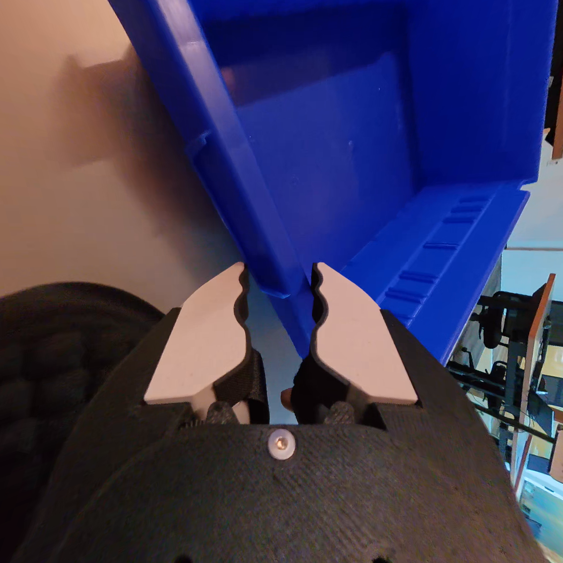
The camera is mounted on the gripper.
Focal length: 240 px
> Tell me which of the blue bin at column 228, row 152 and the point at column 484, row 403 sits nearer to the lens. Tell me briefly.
The blue bin at column 228, row 152 is in front.
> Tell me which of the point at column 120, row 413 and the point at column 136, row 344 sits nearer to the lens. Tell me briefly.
The point at column 120, row 413 is in front.
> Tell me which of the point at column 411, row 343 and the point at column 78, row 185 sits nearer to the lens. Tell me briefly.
The point at column 411, row 343 is in front.
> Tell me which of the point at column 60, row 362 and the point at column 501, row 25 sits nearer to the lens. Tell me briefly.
The point at column 60, row 362 is in front.
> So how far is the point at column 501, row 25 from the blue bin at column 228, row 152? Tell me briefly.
Approximately 0.271 m.
